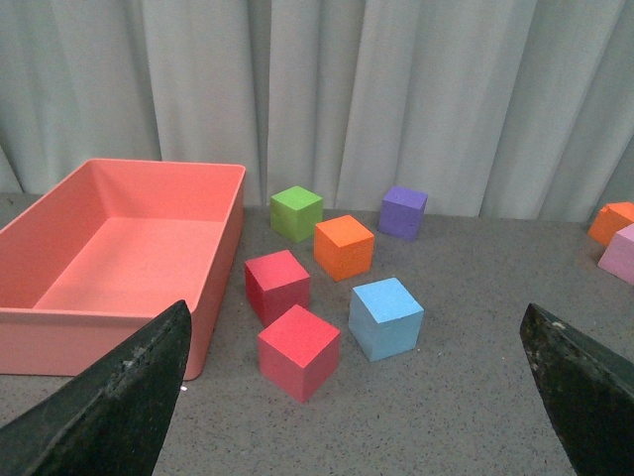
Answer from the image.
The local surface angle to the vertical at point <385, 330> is 2°.
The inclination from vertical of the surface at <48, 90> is 1°.
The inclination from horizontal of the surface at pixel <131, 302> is 1°.
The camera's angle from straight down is 58°.
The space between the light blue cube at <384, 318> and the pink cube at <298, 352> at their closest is 0.037 metres.
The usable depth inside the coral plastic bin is 0.097 metres.
